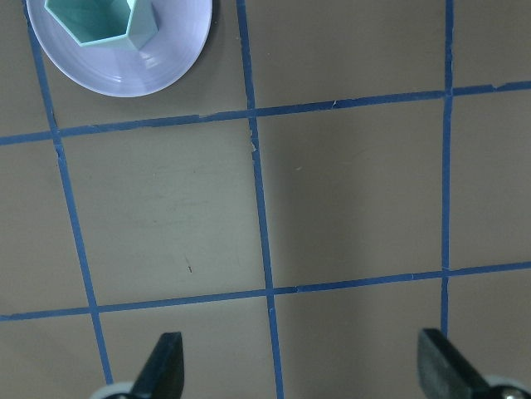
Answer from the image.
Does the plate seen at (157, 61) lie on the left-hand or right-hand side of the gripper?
The answer is left.
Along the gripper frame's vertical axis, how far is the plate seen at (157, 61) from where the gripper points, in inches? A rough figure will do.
The gripper should go 7 inches up.
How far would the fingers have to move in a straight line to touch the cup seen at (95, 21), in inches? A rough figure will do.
Close to 16 inches.
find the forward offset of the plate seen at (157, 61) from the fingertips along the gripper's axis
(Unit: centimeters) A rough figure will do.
31 centimeters more.
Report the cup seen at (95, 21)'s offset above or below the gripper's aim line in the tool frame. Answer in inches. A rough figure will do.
The gripper should go 9 inches up.
